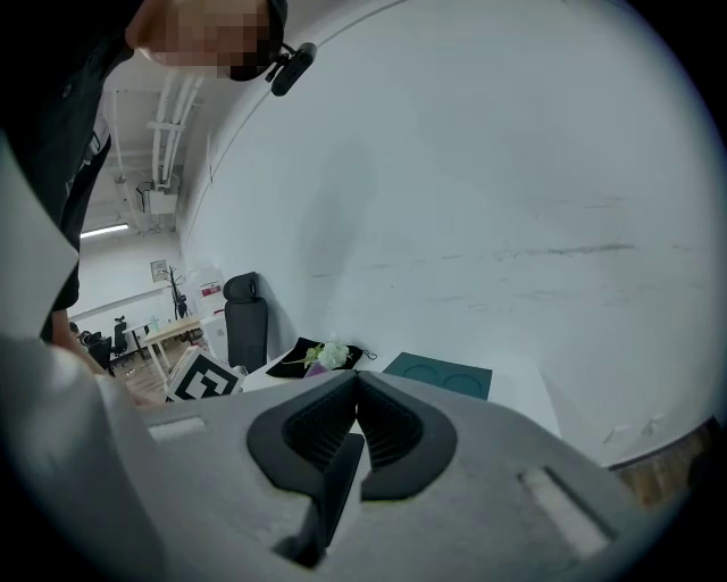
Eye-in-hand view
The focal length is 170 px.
Tell me the distance between the camera and the spot at 489,265. Give it in centimeters.
Answer: 35.4 centimetres
In the actual world, the spot at 426,157 is how far from the spot at 489,265 (centimeters)?
Answer: 31.1 centimetres
I'd like to know the distance between the spot at 214,237 and the spot at 306,314. Give it in centimeters.
Answer: 134.2 centimetres
Which is farther out, the spot at 214,237 or the spot at 306,314?
Answer: the spot at 214,237
What is the distance between the camera and the spot at 426,157 (centimeters)?
Answer: 36.0 centimetres
Need depth of the spot at 423,154 from the camera. Give it in centimeters.
Answer: 36.0 centimetres
Give me the depth of the spot at 409,250. Give it in centimeters.
Answer: 45.0 centimetres
